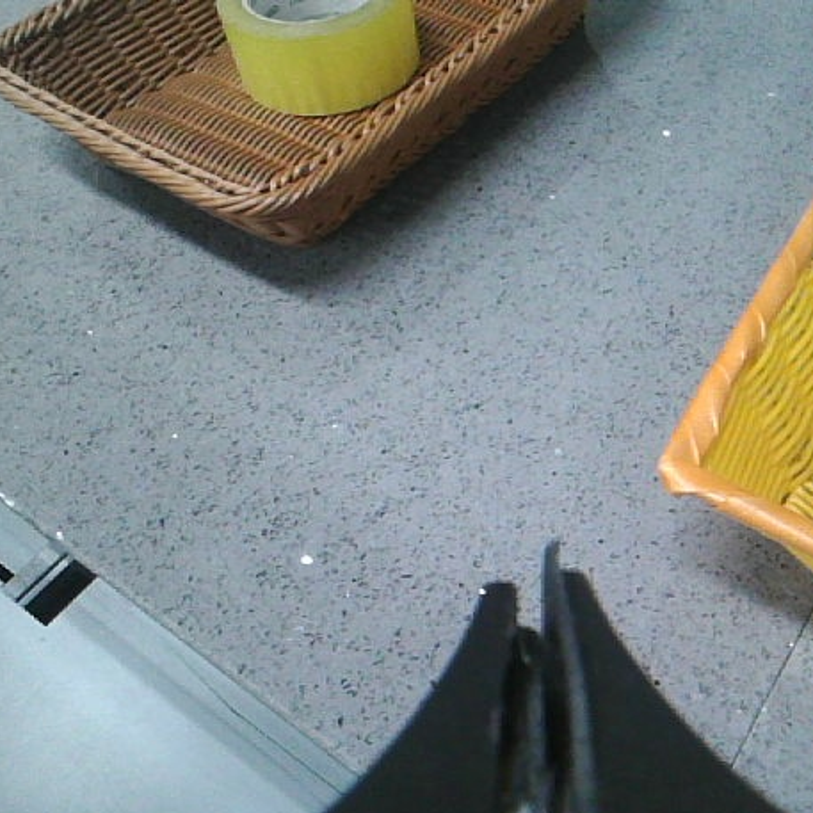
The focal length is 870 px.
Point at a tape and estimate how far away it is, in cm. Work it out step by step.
Pixel: (310, 57)
Edges: (235, 57), (418, 57)
Size in the image = 418 − 235 = 183 px
Physical size ≈ 10.4 cm
Depth = focal length × physical size ÷ size in the image = 870 × 10.4 ÷ 183 = 49.4 cm
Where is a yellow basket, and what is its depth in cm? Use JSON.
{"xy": [758, 445], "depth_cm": 31.9}
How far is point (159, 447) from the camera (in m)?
0.392
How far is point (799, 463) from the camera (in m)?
0.340
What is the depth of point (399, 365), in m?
0.414
